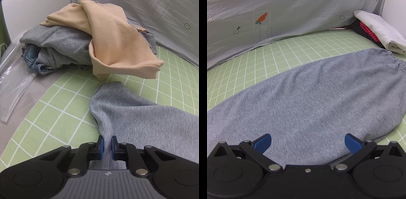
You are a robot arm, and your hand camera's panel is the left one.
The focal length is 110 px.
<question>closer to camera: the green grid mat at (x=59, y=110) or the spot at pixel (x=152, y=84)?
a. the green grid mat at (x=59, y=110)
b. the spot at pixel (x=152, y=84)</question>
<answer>a.</answer>
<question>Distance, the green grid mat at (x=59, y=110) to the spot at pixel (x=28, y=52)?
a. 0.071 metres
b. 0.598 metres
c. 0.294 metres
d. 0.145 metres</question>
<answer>d.</answer>
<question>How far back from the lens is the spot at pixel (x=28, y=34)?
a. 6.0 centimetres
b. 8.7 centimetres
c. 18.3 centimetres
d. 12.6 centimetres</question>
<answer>c.</answer>
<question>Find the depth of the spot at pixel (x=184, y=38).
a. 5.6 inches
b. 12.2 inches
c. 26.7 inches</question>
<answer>b.</answer>
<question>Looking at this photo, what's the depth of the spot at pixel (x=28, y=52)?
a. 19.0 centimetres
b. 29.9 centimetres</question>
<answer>a.</answer>
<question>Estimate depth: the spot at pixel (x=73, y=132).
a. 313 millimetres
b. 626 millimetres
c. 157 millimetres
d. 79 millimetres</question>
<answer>c.</answer>
